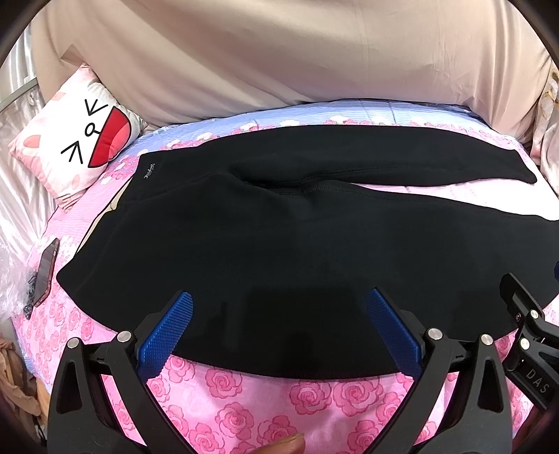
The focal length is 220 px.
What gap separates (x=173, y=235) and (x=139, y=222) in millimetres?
73

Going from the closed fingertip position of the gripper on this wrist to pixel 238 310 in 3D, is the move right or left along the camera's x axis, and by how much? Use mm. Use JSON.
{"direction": "left", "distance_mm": 32}

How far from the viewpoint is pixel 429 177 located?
23.1 cm

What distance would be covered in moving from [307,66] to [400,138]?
0.225m

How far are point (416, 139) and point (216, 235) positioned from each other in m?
0.346

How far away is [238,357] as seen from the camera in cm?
13.8

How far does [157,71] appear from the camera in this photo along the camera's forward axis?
0.347m

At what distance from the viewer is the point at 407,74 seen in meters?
0.302

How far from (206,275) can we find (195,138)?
14.44 inches

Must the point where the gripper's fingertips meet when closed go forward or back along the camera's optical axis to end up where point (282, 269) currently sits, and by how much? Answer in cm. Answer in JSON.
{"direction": "forward", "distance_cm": 5.0}

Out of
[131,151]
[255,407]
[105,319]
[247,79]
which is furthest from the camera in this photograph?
[131,151]

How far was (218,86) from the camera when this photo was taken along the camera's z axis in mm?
402

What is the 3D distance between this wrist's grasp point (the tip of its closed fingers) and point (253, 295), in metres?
0.049

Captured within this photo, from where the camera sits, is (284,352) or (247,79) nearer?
(284,352)

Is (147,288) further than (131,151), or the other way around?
(131,151)

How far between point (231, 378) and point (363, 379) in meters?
0.098

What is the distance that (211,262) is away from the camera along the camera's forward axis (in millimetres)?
194

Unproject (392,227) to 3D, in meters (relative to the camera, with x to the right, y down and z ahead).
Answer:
(0.113, 0.001, 0.191)

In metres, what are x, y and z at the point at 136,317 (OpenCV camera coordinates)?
(-0.140, 0.090, 0.164)

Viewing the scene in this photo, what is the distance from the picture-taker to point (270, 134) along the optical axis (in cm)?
33.4

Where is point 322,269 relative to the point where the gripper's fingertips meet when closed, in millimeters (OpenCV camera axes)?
(37, 1, 45)

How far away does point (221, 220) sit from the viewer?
0.221 metres

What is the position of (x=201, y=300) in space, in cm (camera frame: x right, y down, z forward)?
(-6.7, 6.5, 17.1)

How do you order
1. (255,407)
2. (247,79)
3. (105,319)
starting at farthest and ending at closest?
1. (247,79)
2. (105,319)
3. (255,407)

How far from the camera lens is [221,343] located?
0.479ft

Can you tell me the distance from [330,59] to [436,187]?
29.9 centimetres

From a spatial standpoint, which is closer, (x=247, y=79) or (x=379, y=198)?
(x=379, y=198)
